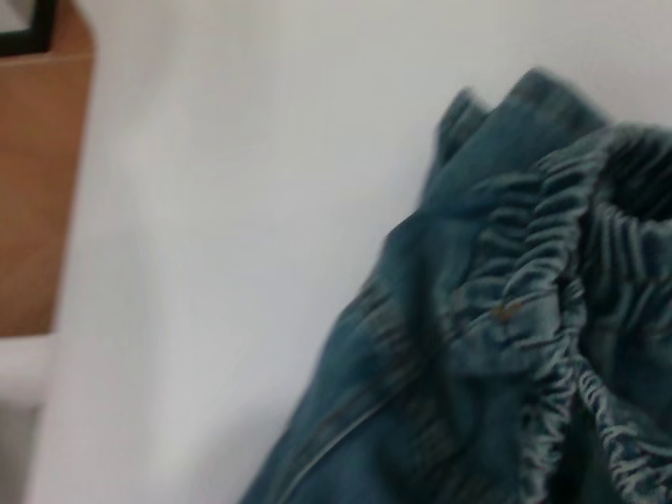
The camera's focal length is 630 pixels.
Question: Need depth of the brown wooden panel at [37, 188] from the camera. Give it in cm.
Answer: approx. 108.4 centimeters

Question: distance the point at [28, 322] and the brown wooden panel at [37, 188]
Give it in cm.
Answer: approx. 23.5 centimeters

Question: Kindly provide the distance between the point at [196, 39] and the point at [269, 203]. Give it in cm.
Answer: approx. 10.2 centimeters

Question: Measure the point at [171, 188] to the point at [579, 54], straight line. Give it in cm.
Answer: approx. 20.3 centimeters

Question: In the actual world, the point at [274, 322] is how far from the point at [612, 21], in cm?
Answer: approx. 21.6 centimeters

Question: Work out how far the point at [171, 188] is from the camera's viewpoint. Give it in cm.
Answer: approx. 30.1 centimeters

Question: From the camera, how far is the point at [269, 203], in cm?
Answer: approx. 29.3 centimeters

